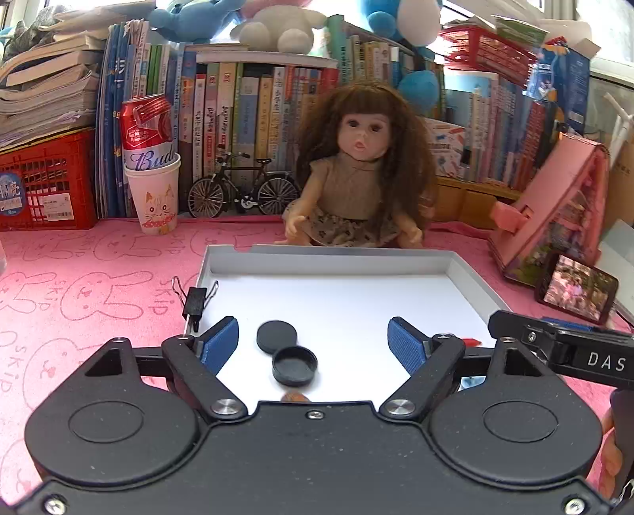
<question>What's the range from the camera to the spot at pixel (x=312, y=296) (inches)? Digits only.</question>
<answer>11.5</answer>
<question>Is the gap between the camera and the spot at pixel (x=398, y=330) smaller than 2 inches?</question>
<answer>No</answer>
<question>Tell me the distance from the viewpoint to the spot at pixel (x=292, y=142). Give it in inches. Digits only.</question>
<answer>16.8</answer>
